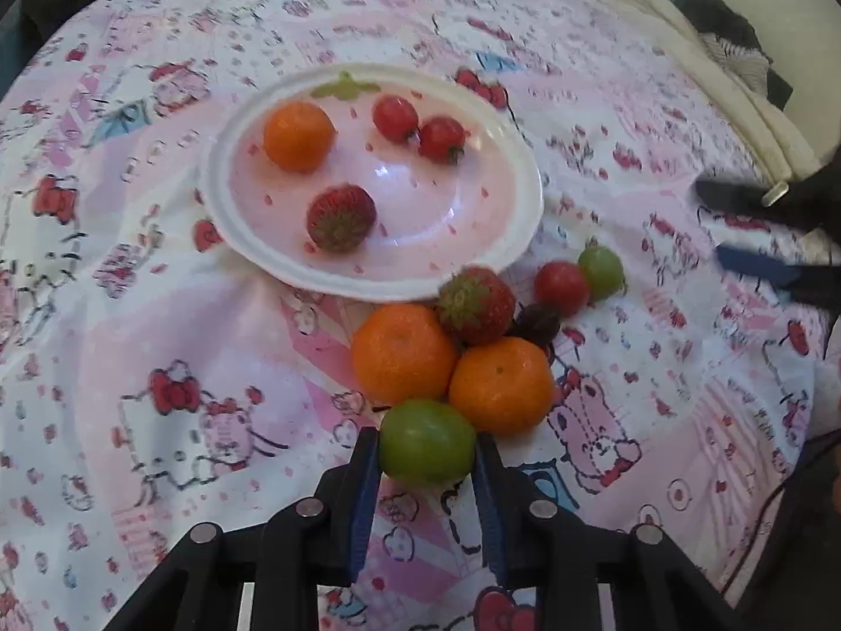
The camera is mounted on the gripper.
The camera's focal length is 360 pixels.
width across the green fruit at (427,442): 1.2 in
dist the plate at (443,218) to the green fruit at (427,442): 5.6 in
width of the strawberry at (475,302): 1.2 in
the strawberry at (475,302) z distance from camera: 5.2 in
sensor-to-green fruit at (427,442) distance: 4.2 in
